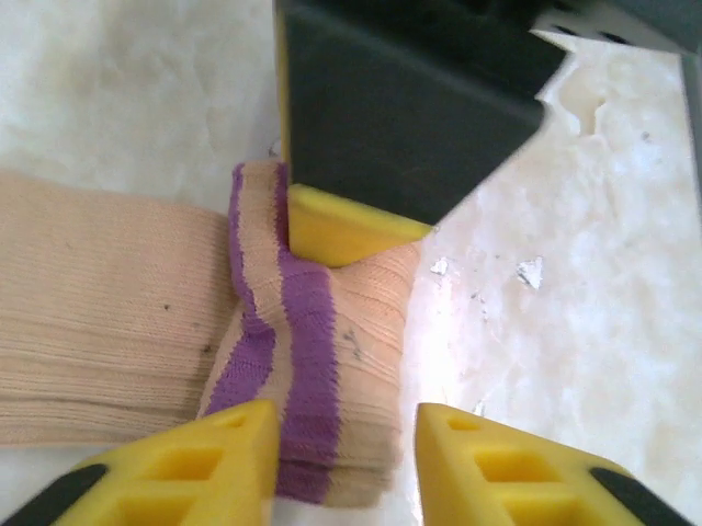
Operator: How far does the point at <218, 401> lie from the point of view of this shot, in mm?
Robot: The point at <218, 401> sits about 111 mm away.
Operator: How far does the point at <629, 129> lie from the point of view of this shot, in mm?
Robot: The point at <629, 129> sits about 231 mm away.
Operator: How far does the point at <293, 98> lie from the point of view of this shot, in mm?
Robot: The point at <293, 98> sits about 79 mm away.
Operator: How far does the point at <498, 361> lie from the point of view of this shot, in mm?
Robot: The point at <498, 361> sits about 165 mm away.
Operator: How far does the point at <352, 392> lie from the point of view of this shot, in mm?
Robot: The point at <352, 392> sits about 100 mm away.
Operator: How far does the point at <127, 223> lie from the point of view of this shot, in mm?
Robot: The point at <127, 223> sits about 137 mm away.
